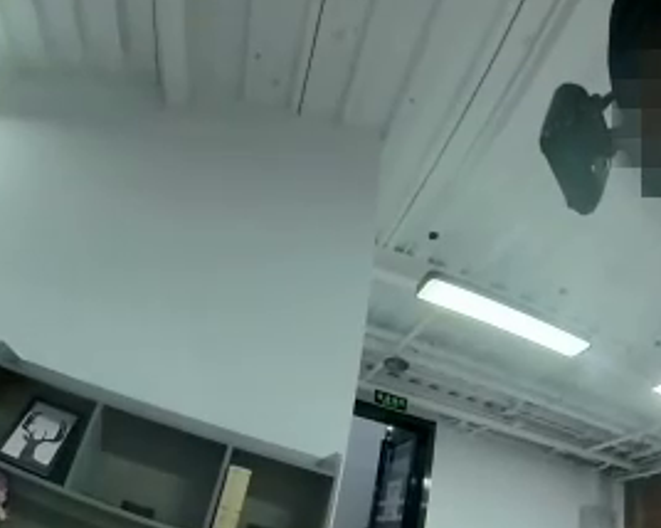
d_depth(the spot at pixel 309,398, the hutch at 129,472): 0.29 m.
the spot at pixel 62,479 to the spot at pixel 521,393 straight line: 3.57 m.
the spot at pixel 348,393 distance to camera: 1.04 m.
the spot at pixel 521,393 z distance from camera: 3.21 m.
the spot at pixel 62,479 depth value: 0.59 m.
